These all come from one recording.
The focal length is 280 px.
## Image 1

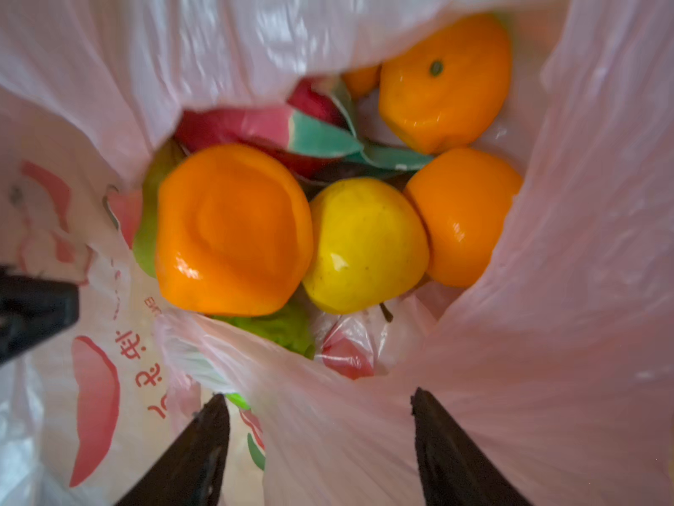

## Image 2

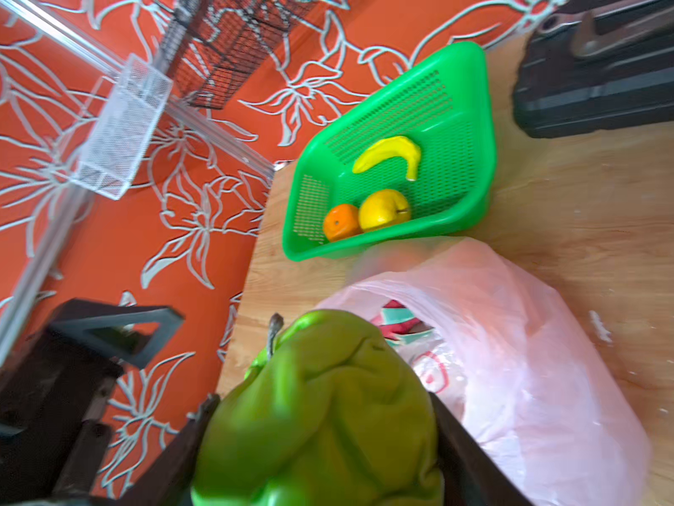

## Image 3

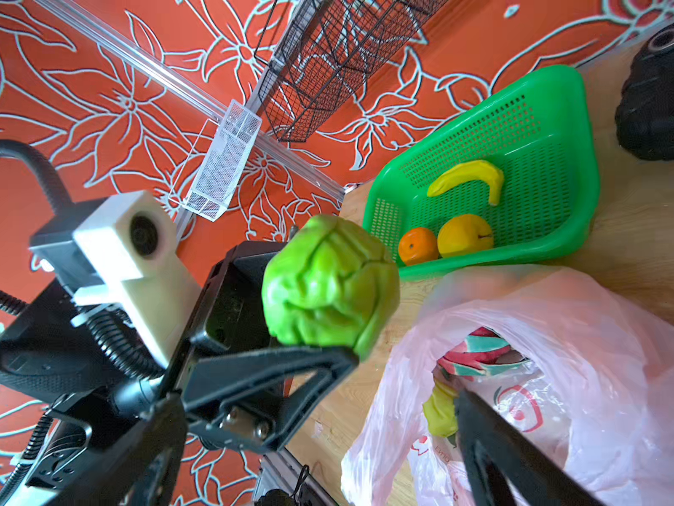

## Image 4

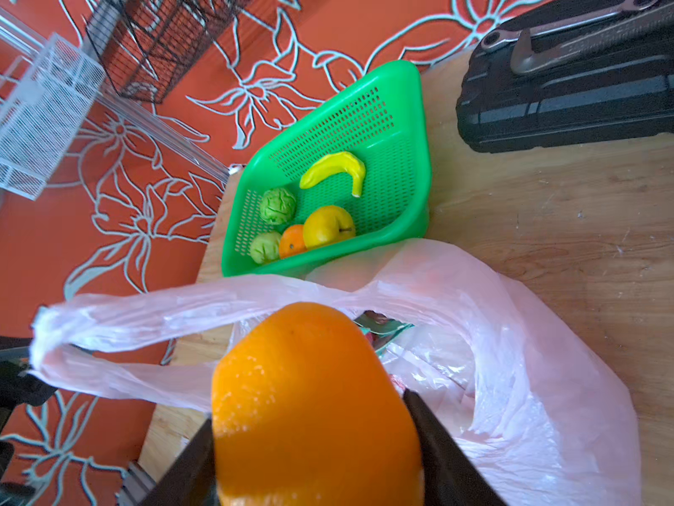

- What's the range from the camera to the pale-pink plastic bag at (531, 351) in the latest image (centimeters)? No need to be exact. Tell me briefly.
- Around 20cm.
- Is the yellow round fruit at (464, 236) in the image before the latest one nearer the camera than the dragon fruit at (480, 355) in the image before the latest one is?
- Nope.
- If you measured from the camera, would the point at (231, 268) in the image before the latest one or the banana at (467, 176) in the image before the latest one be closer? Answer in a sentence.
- It looks like the point at (231, 268) in the image before the latest one is nearer.
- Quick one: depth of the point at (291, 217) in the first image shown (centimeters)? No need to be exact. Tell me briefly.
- Roughly 13cm from the viewpoint.
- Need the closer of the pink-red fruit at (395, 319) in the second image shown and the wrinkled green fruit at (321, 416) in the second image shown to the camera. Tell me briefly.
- The wrinkled green fruit, by the look of it.
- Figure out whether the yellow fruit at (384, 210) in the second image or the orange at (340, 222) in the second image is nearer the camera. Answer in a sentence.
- It looks like the yellow fruit is nearer.
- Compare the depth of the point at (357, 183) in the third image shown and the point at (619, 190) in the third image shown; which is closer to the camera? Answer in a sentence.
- The closer one is the point at (619, 190) in the third image shown.
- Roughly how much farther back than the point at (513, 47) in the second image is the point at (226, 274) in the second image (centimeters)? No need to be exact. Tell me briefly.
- Just about 36cm.
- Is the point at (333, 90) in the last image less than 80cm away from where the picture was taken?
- Yep.
